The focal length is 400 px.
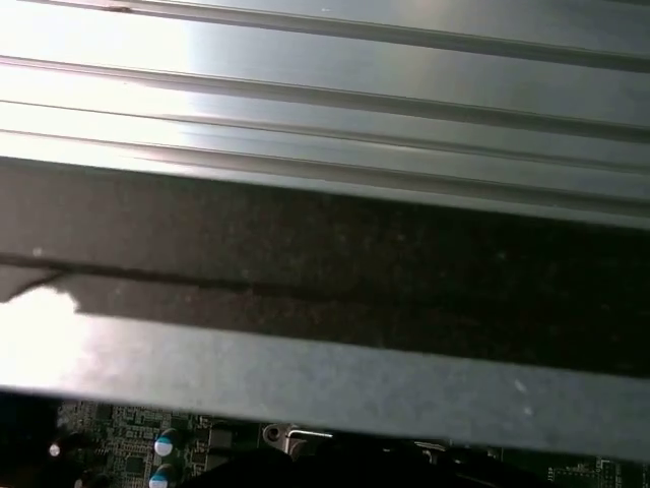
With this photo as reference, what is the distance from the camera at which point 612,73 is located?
0.684ft

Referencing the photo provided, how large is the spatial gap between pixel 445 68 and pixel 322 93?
0.067 meters

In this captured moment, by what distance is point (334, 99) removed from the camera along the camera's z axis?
20.8 cm

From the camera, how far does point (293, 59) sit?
0.208 m

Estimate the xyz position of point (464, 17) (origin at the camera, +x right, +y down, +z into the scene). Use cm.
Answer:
(7.5, -12.4, 21.3)

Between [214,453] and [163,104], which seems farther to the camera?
[163,104]

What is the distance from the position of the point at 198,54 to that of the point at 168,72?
18mm

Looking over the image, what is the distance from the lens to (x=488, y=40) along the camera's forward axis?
0.694ft

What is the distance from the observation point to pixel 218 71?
205 mm

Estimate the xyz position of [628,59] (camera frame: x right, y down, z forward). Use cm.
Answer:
(16.0, -10.0, 20.9)

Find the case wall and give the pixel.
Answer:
(325,275)

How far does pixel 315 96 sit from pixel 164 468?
18.8cm

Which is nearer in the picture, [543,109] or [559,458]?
[559,458]

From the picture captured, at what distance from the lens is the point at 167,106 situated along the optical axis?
0.662ft

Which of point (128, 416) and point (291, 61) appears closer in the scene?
point (128, 416)

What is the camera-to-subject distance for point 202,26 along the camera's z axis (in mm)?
205

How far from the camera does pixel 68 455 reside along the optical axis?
0.171m

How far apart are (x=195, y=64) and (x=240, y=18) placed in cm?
3.4
